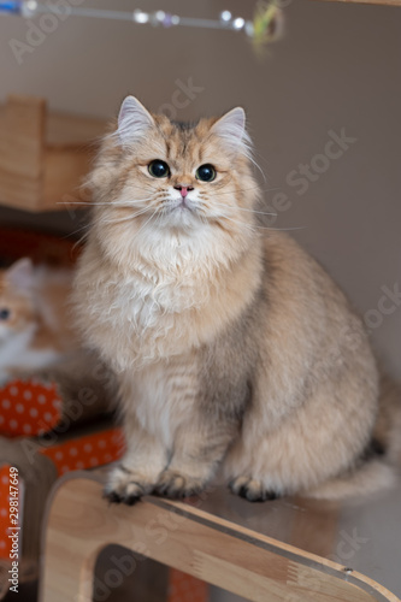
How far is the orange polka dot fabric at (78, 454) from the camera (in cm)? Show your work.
Opposite edges: (44, 454), (122, 432)
Physical size ≈ 8.9 cm
Apparent size = √((122 - 44)² + (454 - 432)²) = 81 px
Focal length ≈ 1390 px
Distance = focal length · physical size / apparent size = 1390 · 8.9 / 81 = 152.7 cm
